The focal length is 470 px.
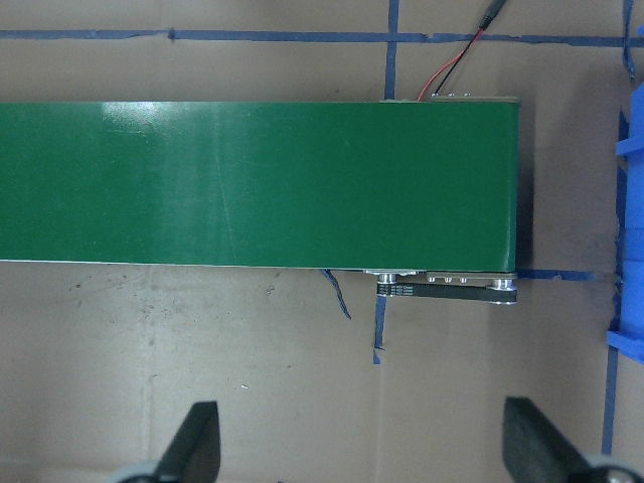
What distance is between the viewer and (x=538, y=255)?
47.9 cm

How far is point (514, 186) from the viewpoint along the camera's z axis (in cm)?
41.0

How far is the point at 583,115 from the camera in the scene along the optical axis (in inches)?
18.53

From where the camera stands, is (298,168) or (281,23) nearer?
(298,168)

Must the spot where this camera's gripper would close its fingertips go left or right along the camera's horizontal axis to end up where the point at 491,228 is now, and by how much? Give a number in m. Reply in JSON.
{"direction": "right", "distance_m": 0.135}

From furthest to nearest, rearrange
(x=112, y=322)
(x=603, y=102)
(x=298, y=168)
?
(x=112, y=322)
(x=603, y=102)
(x=298, y=168)

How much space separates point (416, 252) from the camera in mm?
413

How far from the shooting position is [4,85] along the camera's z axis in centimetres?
50.7

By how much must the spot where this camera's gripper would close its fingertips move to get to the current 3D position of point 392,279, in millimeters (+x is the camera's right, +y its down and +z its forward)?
(53, -24, 275)

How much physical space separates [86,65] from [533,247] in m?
0.510

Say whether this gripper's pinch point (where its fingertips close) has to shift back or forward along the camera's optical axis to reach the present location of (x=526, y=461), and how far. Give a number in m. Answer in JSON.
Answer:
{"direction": "back", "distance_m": 0.032}

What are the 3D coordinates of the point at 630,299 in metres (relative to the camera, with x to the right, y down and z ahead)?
(0.299, 0.055, 0.453)

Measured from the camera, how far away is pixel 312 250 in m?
0.419

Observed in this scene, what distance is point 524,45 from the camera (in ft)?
1.547

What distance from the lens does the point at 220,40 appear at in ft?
1.610

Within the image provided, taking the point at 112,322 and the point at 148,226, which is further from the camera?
the point at 112,322

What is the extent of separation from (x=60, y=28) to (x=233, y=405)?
447mm

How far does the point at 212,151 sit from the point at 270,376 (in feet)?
0.800

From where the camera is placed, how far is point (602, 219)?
1.553 feet

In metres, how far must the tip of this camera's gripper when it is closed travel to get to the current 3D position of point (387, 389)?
0.353

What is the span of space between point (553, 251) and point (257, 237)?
0.301m

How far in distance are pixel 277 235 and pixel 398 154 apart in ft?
0.427

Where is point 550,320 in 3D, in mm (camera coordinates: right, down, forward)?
(235, 80, 481)

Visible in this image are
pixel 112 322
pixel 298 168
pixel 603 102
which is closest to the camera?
pixel 298 168

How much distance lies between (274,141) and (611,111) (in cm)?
34.0

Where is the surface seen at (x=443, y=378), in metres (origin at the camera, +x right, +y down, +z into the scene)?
(0.126, 0.143, 0.491)

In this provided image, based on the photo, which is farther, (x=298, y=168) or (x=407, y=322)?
(x=407, y=322)
